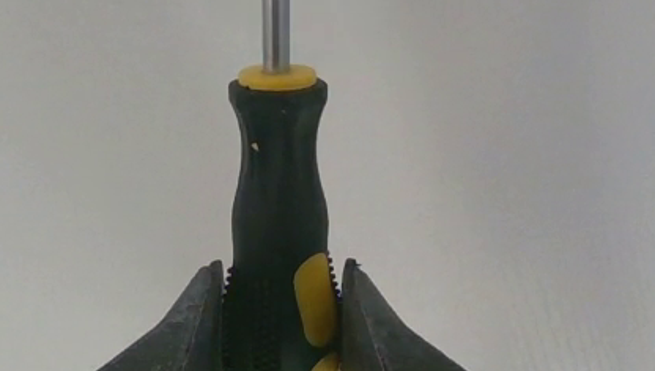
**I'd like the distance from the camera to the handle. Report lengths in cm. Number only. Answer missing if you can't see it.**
12.5

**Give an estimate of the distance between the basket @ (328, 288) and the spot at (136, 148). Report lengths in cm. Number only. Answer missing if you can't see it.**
missing

